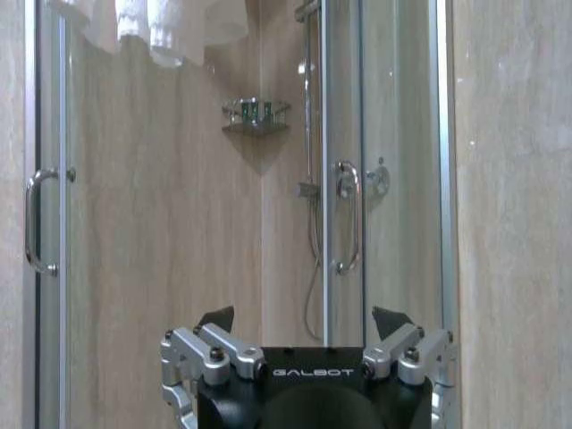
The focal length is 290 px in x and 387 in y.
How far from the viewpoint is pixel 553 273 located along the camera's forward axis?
62.9 centimetres

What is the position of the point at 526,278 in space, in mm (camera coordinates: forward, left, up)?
(661, -545, -100)

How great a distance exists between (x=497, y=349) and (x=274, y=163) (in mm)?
964

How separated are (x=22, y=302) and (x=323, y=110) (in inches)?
42.33

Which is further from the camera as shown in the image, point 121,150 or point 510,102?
point 121,150

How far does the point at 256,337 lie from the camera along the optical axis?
1.39 m

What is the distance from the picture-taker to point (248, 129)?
52.48 inches

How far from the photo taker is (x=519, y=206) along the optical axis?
673 mm

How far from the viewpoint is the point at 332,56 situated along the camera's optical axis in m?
1.09

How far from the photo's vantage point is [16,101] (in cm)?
86.1

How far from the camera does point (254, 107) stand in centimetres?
128.2

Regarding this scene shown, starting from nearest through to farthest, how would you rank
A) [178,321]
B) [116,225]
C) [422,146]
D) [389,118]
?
[422,146], [389,118], [116,225], [178,321]

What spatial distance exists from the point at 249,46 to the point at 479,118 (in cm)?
102.7

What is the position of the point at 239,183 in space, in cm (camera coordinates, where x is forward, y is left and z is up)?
(135.0, 22.5, 12.7)

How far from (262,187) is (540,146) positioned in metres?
1.03

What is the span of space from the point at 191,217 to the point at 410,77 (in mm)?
891

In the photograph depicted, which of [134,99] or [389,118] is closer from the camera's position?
[389,118]

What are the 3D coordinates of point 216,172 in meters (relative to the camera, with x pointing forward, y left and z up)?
(1.275, 0.315, 0.155)

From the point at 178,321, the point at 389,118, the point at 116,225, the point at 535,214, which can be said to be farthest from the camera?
the point at 178,321

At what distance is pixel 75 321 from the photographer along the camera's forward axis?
0.87 metres

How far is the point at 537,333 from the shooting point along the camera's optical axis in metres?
0.65

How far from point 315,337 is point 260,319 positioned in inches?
13.96

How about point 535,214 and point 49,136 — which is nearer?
point 535,214
